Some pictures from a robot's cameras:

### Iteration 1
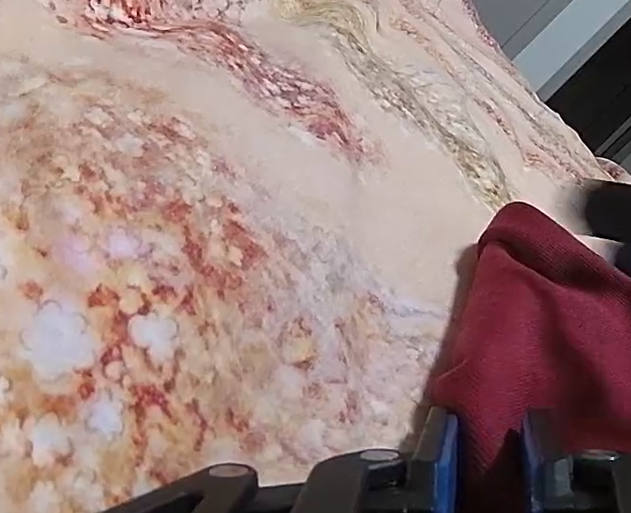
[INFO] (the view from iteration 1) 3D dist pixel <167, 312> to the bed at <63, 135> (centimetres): 4

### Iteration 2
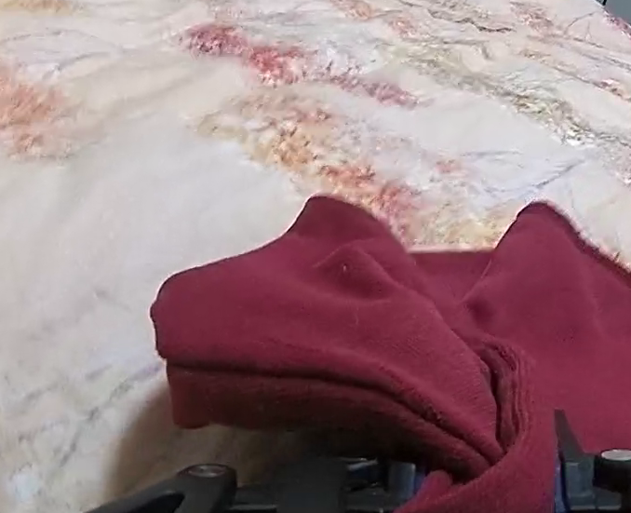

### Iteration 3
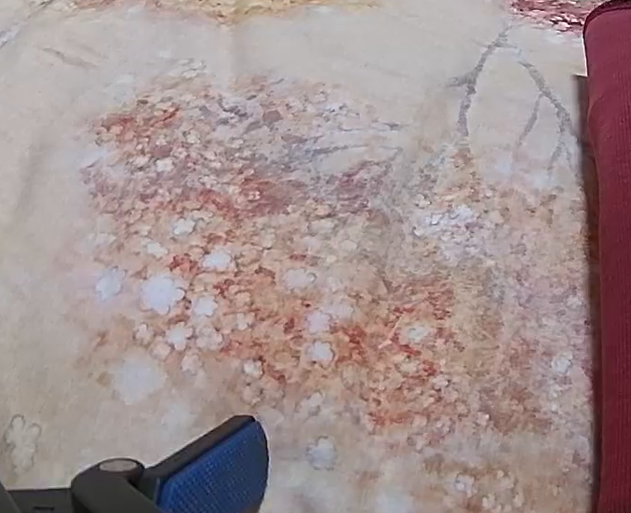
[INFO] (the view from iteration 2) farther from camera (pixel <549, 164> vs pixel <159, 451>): pixel <549, 164>
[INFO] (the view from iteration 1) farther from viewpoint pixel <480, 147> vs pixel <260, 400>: pixel <480, 147>
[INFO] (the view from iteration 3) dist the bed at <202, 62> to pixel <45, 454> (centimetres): 18
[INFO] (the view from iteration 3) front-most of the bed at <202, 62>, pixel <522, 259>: pixel <522, 259>
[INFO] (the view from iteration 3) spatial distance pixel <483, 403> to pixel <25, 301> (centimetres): 13
